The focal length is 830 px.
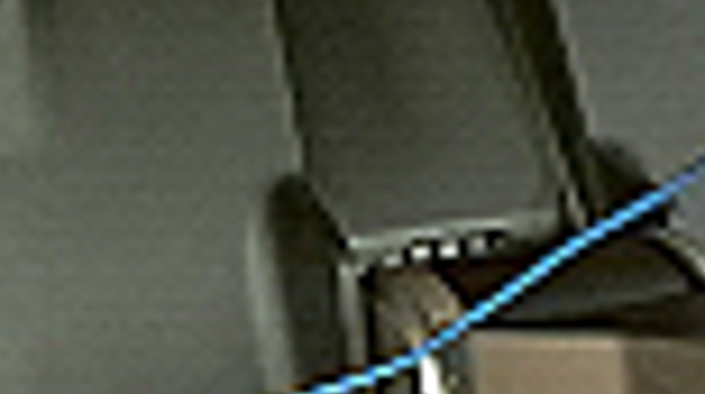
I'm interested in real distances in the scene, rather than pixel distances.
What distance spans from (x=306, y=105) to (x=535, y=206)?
166 millimetres

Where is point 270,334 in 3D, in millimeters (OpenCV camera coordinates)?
(-41, 67, 408)

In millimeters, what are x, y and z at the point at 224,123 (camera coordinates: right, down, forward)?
(-67, -38, 429)

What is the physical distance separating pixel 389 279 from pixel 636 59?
27.1 centimetres

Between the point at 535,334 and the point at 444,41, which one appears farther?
the point at 444,41

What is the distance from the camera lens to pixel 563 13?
54.7cm

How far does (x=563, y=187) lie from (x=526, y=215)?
1.19 inches

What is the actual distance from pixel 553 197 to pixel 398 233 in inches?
4.63

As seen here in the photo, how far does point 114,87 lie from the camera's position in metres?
0.413

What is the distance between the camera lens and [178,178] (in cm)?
41.5

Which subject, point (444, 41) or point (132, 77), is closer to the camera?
point (132, 77)

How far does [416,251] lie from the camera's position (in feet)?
1.624

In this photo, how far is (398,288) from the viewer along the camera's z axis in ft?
1.308

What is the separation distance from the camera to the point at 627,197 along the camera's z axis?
1.764 feet

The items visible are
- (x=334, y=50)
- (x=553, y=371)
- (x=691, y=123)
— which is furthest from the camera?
(x=691, y=123)

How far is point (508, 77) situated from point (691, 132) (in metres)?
0.134

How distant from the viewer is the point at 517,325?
365 millimetres

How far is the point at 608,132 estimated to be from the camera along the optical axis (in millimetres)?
546

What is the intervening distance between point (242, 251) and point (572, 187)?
0.769 feet

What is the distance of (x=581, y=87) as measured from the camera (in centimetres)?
54.2

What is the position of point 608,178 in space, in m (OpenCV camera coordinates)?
(0.161, -0.012, 0.535)

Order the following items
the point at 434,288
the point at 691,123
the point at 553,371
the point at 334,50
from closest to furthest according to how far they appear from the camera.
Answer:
the point at 553,371 → the point at 434,288 → the point at 334,50 → the point at 691,123

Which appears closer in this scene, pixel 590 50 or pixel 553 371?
pixel 553 371
